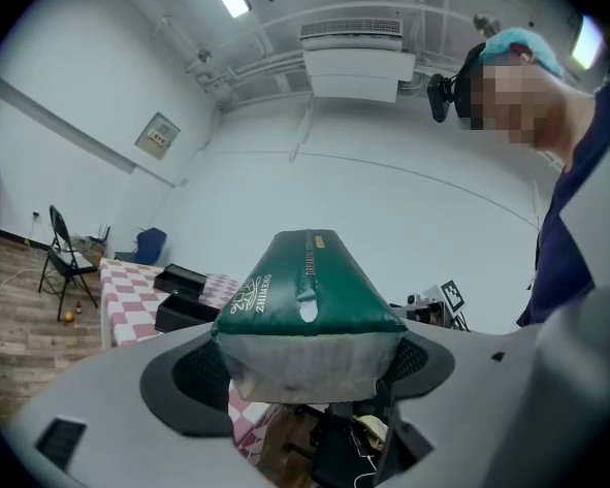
Input: Relative to the camera, is pixel (242, 127) nearer than pixel (320, 225)?
Options: No | Yes
Output: No
Input: Quick one: how much further out is pixel (278, 152) than pixel (249, 302)?
Options: 1.40 m | 5.70 m | 2.83 m
Output: 1.40 m
Input: i need the depth for pixel (338, 103)
Options: 0.78 m | 2.46 m | 1.38 m | 0.44 m
Output: 1.38 m
Input: Estimate, in the real 3D scene, the distance from pixel (320, 225) to pixel (278, 109).
Options: 1.74 m | 0.98 m
Output: 1.74 m
